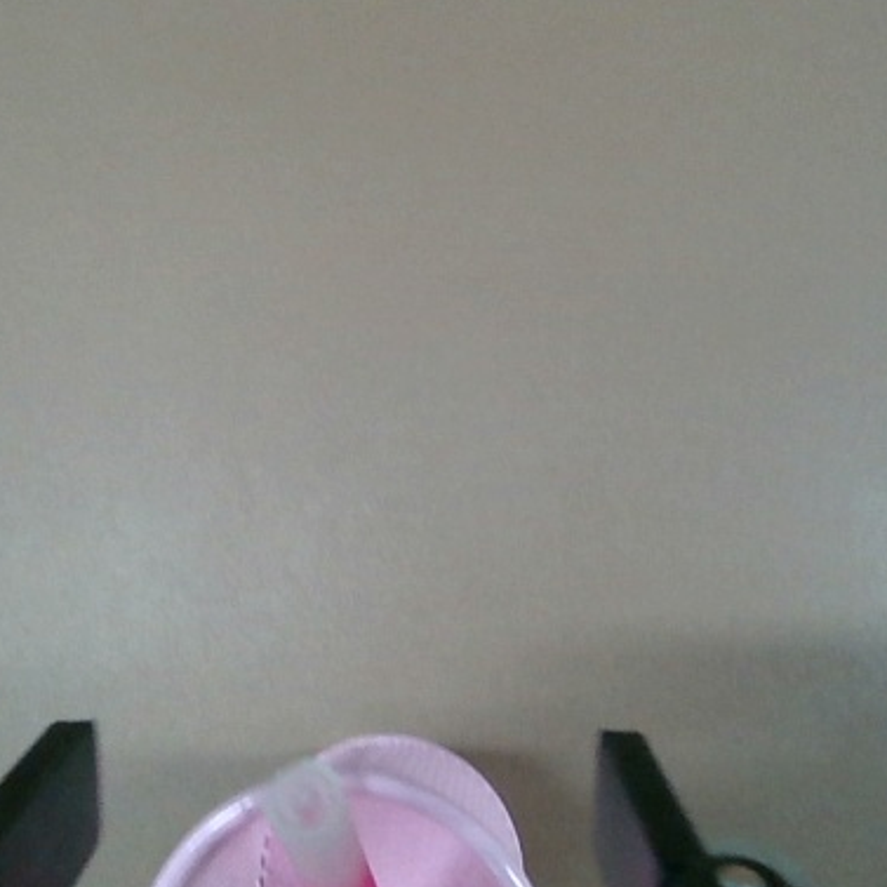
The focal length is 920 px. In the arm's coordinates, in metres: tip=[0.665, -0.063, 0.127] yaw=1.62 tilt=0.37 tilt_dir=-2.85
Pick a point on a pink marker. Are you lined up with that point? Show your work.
Pink marker: at (307, 810)
Going straight down, the gripper lands at: (369, 775)
Offset right in the picture ≈ -0.011 m
Offset up in the picture ≈ -0.005 m
Picture right, in the arm's axes = (cos(yaw), sin(yaw)) = (cos(1.62), sin(1.62)) = (-0.049, 0.999)
Picture up, in the arm's axes = (-sin(yaw), cos(yaw)) = (-0.999, -0.049)
Move = offset right · picture right + offset up · picture up = -0.011 · (-0.049, 0.999) + (-0.005) · (-0.999, -0.049) = (0.006, -0.011) m
Target = tip + move = (0.665, -0.063) + (0.006, -0.011) = (0.671, -0.074) m
Distance to move = √(0.006² + (-0.011)²) = 0.013 m
Lined up (within 0.02 m)? 0.013 < 0.02, so yes
